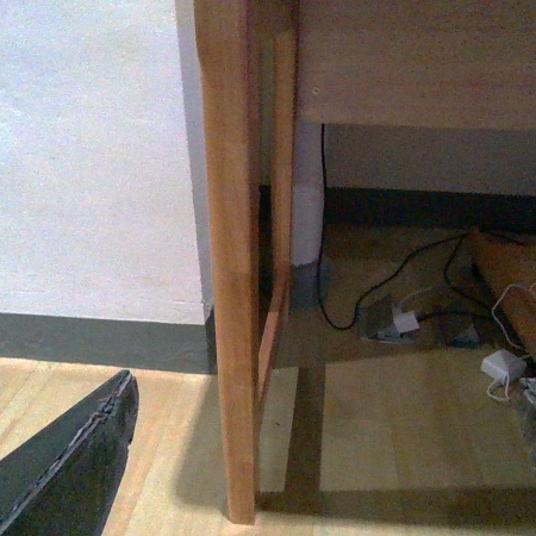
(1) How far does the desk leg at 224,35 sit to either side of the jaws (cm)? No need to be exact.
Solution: 5 to the left
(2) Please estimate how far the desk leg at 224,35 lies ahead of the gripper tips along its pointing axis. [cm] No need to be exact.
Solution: 29
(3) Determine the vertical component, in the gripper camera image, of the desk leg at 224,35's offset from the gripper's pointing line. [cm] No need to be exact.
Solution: 6 up
